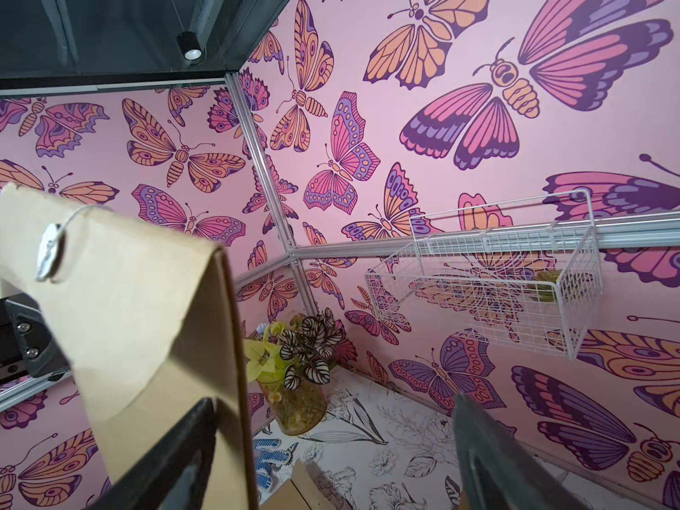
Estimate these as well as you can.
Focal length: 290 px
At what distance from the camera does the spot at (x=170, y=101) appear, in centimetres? 76.9
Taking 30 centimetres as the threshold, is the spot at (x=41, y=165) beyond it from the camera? Yes
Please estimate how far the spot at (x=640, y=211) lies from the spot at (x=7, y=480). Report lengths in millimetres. 1166
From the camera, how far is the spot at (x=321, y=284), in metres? 0.935
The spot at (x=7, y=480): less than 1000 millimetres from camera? Yes
